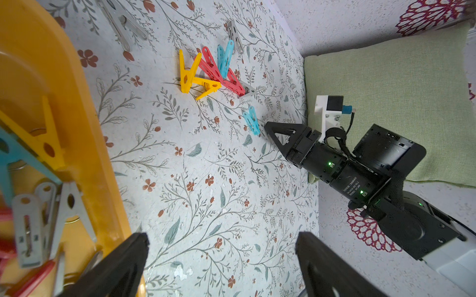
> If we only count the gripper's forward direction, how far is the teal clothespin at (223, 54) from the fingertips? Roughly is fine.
28 cm
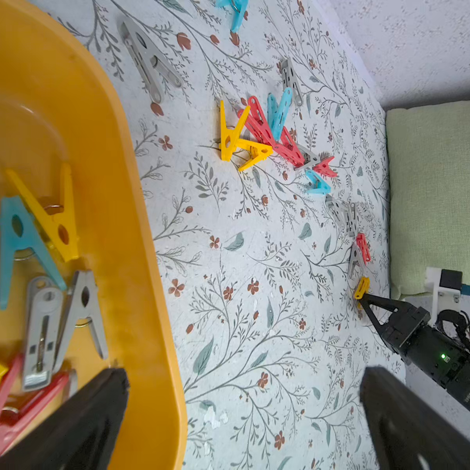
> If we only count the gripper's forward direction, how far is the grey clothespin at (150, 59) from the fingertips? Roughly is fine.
19 cm
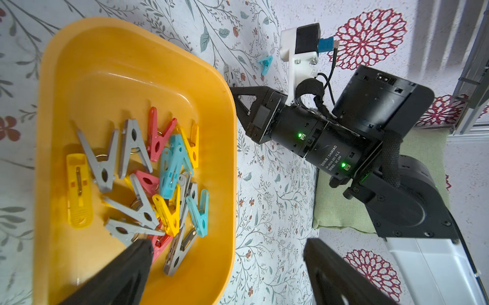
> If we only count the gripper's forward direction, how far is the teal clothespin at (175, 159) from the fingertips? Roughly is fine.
11 cm
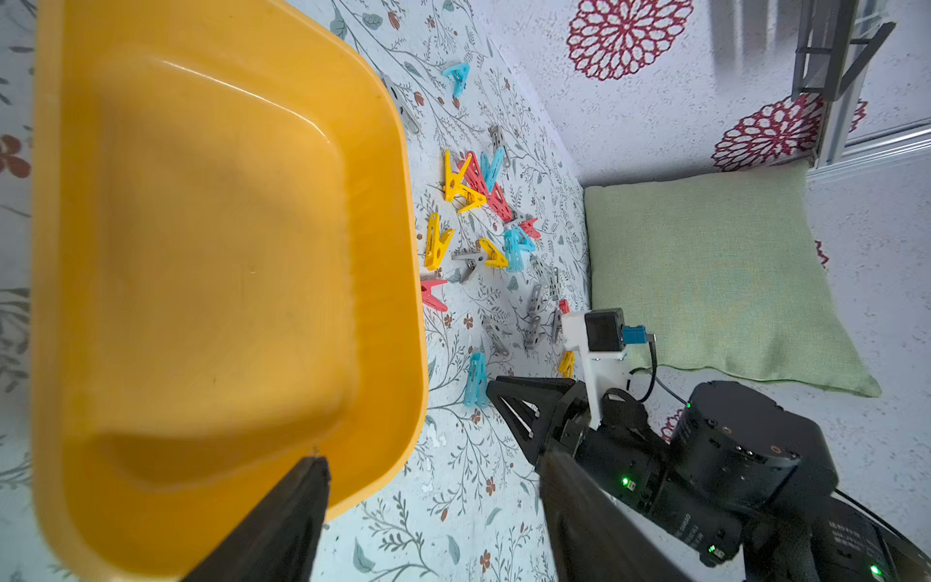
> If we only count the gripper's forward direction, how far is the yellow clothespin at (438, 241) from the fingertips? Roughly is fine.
25 cm
